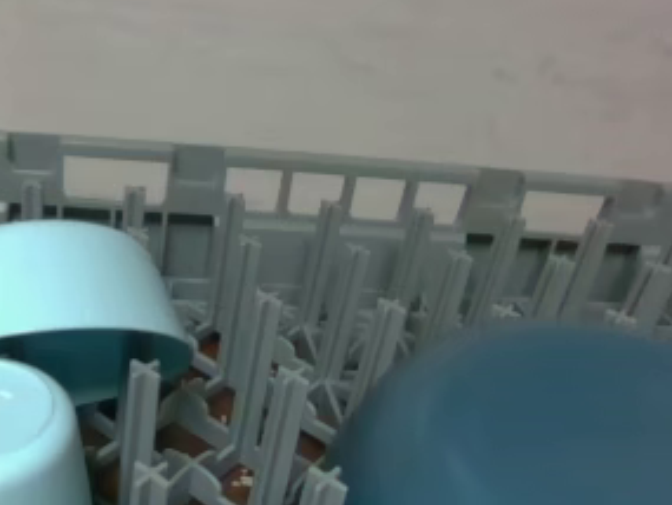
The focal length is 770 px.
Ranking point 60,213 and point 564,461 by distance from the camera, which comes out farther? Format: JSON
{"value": "point 60,213"}
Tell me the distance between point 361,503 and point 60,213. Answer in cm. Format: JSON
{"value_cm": 27.2}
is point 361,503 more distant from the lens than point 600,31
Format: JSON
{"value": false}
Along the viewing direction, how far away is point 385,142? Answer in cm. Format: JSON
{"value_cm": 62.9}
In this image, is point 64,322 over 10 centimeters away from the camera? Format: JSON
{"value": true}
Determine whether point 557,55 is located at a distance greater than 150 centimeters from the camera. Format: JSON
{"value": false}
